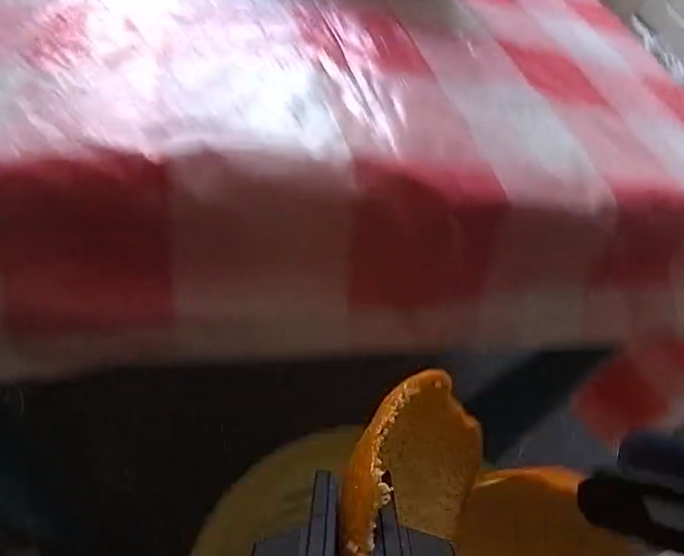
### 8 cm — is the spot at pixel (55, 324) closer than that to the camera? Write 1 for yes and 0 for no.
0

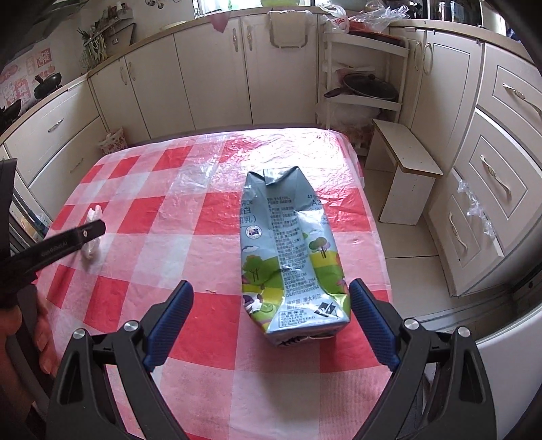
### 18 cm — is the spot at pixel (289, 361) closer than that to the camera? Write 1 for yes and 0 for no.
1

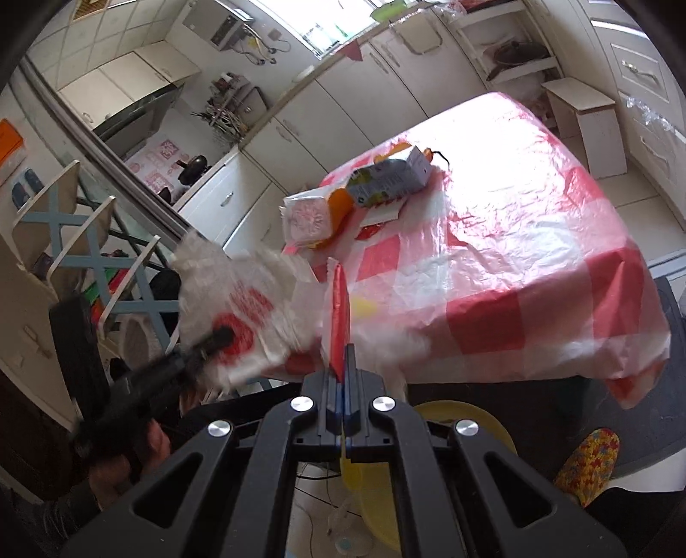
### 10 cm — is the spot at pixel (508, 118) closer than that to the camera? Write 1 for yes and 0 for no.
0

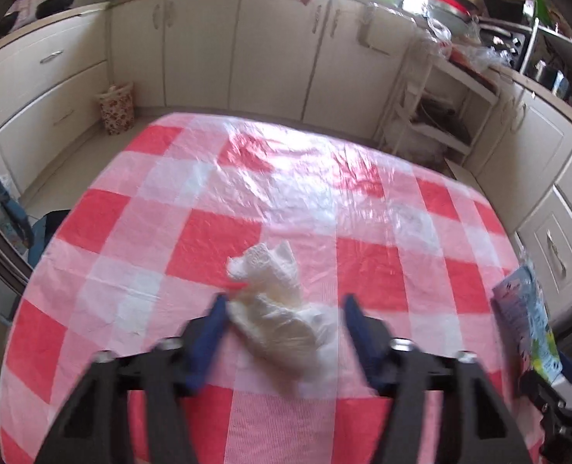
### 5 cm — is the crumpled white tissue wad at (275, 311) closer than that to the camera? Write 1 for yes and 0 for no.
0

